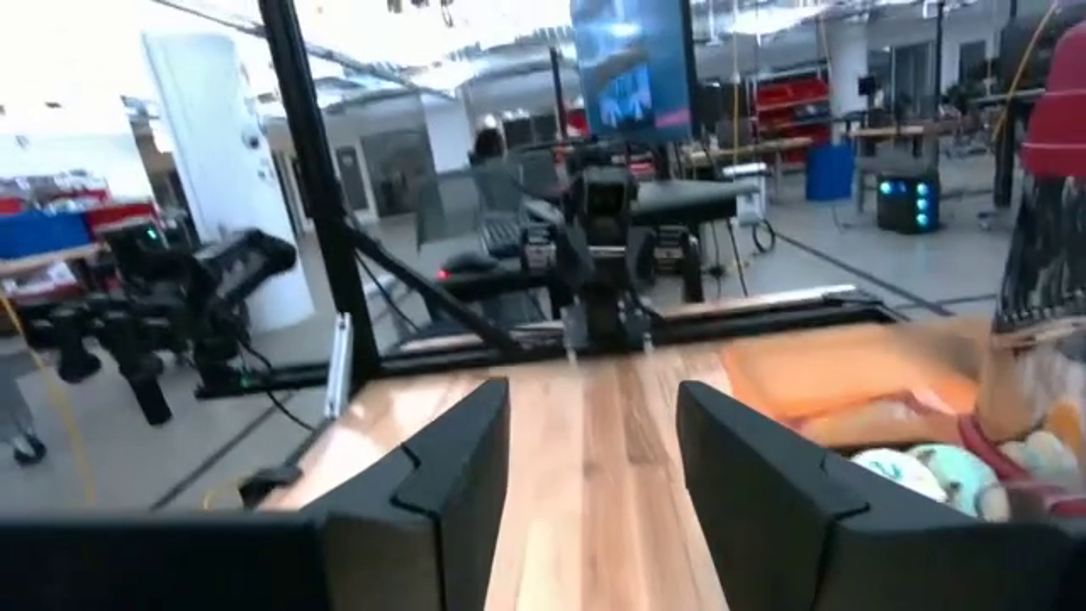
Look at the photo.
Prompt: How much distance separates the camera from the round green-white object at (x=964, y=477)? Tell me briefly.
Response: About 319 mm from the camera.

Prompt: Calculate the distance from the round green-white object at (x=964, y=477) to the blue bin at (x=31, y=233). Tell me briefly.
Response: Approximately 4223 mm.

